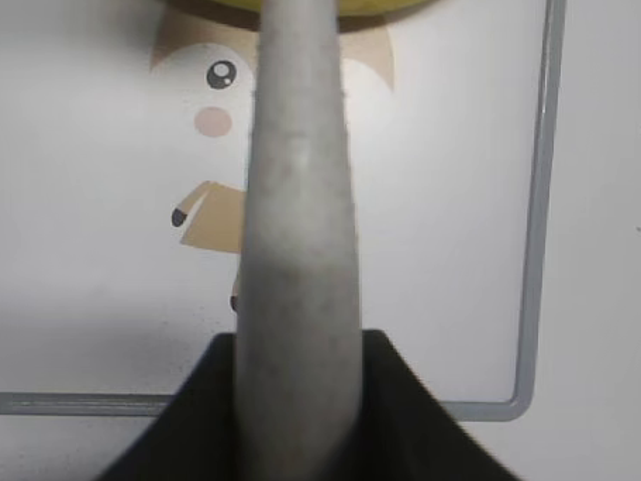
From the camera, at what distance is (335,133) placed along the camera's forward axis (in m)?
0.101

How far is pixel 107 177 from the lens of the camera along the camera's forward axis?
249 mm

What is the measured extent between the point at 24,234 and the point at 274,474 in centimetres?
18.9

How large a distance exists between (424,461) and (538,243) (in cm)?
20.6

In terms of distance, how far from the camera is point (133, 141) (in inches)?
9.82

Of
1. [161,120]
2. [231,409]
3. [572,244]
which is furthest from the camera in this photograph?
[572,244]

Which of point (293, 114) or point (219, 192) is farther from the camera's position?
point (219, 192)

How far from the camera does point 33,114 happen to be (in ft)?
0.804

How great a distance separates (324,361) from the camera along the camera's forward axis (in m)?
0.091

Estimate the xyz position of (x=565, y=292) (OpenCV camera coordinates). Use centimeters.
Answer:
(9.8, 2.1, 27.9)

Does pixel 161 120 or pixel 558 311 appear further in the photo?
pixel 558 311

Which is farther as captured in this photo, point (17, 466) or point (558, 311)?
point (558, 311)

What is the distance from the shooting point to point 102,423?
0.260 meters

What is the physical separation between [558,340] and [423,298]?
0.060 meters

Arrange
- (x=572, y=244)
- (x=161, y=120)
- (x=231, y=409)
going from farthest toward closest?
(x=572, y=244) > (x=161, y=120) > (x=231, y=409)

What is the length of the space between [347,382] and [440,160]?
18.2cm

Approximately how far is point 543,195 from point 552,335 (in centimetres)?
5.6

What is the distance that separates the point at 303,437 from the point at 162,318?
174mm

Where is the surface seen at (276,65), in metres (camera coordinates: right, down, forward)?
(-0.006, -0.026, 0.103)

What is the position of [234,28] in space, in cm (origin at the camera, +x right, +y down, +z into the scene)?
(-3.1, -7.7, 25.1)

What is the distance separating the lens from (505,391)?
27.3cm

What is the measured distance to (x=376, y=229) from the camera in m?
0.262

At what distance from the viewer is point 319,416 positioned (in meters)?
0.090
